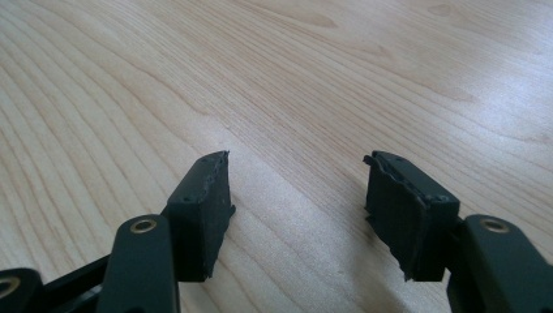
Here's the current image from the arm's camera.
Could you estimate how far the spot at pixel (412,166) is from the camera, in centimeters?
7.9 cm.
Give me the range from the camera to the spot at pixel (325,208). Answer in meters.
0.108 m.
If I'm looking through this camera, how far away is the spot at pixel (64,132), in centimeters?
12.7 cm.
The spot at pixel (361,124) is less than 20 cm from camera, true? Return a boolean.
True
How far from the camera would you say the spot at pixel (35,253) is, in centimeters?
10.0 cm.
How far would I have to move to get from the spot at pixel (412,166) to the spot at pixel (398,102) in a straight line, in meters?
0.066 m.
